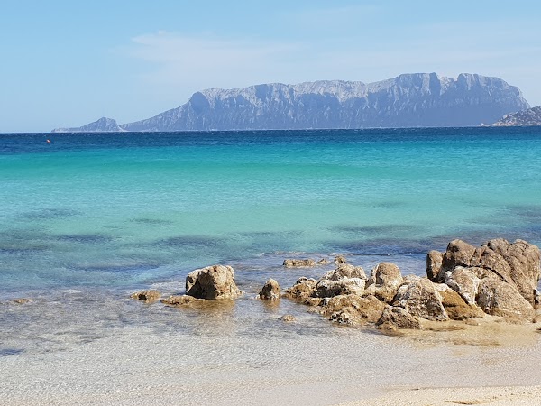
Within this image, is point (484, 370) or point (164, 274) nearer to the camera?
point (484, 370)

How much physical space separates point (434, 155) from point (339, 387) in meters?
51.9

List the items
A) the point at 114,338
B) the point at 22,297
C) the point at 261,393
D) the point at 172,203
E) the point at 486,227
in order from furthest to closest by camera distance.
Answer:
1. the point at 172,203
2. the point at 486,227
3. the point at 22,297
4. the point at 114,338
5. the point at 261,393

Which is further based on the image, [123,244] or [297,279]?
[123,244]

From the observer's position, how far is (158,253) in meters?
18.1

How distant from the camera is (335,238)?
20.2 metres

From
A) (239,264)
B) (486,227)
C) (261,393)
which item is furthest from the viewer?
(486,227)

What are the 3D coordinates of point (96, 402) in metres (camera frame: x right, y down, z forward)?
(-1.99, 2.28, 8.30)

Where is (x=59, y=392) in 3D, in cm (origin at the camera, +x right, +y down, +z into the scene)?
(-250, 226, 863)

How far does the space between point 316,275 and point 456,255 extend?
10.2ft

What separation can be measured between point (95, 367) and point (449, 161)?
45383mm

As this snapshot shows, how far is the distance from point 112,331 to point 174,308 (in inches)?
70.7

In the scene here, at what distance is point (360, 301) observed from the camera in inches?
488

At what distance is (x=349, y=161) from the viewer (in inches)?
2050

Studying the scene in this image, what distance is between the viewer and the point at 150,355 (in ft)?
33.2

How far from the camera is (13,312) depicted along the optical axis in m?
12.4

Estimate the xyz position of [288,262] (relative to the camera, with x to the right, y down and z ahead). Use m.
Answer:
(0.42, 1.36, 16.48)

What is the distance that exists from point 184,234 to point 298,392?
12699mm

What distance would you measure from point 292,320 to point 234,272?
410 centimetres

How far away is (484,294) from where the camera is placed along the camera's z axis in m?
12.5

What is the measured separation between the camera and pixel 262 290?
13.5 metres

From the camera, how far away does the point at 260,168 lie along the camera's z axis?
46.3 meters

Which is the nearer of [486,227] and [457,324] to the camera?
[457,324]
